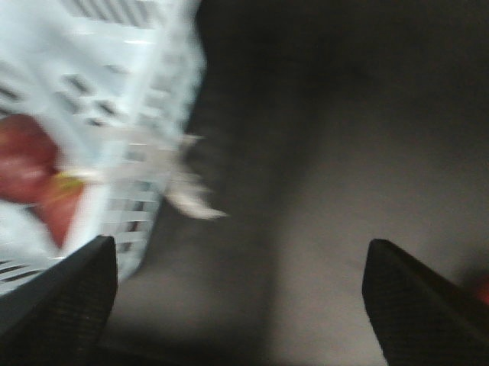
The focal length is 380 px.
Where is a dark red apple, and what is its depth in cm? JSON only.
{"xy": [59, 197], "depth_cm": 28.9}
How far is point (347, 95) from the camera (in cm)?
34.9
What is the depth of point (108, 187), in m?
0.240
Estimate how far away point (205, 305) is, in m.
0.338
